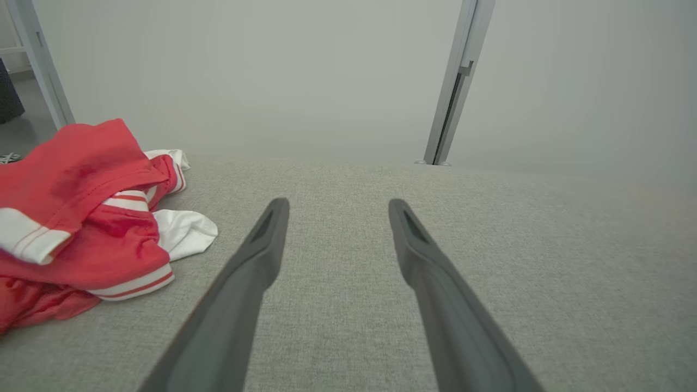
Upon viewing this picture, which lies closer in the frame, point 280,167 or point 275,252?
point 275,252

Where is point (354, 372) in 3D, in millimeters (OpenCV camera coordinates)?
(4, 113, 162)

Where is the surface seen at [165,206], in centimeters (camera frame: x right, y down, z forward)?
(-19.8, 1.9, 28.6)

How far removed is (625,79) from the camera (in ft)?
2.038

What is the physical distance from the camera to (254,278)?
7.3cm

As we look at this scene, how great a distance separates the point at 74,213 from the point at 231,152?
1.849 feet

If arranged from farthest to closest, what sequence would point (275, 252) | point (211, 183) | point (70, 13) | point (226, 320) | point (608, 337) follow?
point (70, 13)
point (211, 183)
point (608, 337)
point (275, 252)
point (226, 320)

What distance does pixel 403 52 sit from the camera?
0.602m

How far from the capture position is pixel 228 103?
2.163 ft

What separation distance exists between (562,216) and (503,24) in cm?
47.9

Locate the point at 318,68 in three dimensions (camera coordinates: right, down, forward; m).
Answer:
(-0.069, -0.281, 0.620)

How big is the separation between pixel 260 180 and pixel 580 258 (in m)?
0.362

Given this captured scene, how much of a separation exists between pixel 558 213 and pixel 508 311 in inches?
7.59

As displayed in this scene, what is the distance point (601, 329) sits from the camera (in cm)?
19.2

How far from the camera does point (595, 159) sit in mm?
736

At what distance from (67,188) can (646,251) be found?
541mm

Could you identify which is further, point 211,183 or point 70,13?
point 70,13

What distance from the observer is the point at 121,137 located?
249 millimetres

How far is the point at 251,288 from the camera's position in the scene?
7.1 cm

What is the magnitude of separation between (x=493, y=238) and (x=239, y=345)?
0.271m

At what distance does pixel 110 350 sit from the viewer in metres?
0.162

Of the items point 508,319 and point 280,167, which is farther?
point 280,167

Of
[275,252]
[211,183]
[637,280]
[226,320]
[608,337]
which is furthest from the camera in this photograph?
[211,183]
